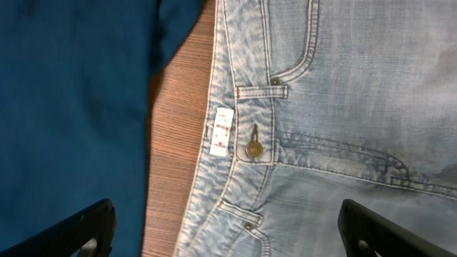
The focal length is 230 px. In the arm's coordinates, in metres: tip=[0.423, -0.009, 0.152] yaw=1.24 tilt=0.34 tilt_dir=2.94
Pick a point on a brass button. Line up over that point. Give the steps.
Brass button: at (254, 149)
Where the gripper would land: (234, 144)
Error right in the picture ~ 0.021 m
Error up in the picture ~ -0.005 m
Picture right, in the arm's axes = (cos(yaw), sin(yaw)) = (cos(1.24), sin(1.24)) = (0.325, 0.946)
Picture up, in the arm's axes = (-sin(yaw), cos(yaw)) = (-0.946, 0.325)
Move = error right * picture right + error up * picture up = 0.021 * (0.325, 0.946) + (-0.005) * (-0.946, 0.325) = (0.012, 0.018) m
Target = tip + move = (0.423, -0.009) + (0.012, 0.018) = (0.435, 0.009) m
Distance to move = sqrt(0.012**2 + 0.018**2) = 0.022 m
Lined up already (within 0.02 m)? 0.022 >= 0.02, so no
